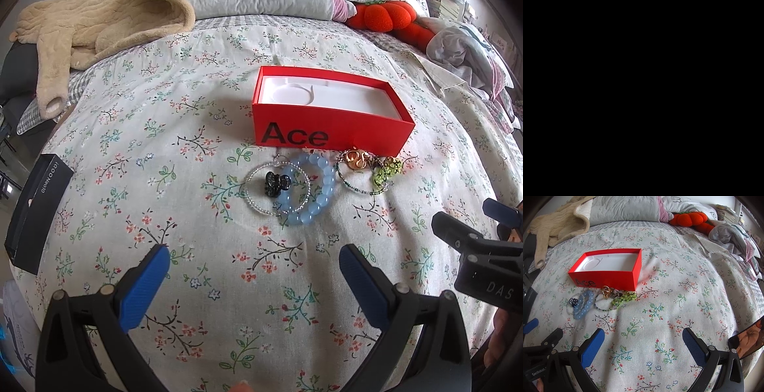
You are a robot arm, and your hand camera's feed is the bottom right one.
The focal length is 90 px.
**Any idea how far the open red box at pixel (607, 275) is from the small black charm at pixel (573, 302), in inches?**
4.6 in

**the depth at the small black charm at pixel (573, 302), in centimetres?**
18.3 cm

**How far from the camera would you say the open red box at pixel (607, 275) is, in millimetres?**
170 mm

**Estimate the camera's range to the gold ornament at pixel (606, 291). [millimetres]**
200 mm

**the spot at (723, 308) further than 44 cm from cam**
no

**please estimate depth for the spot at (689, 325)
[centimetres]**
17.2 cm

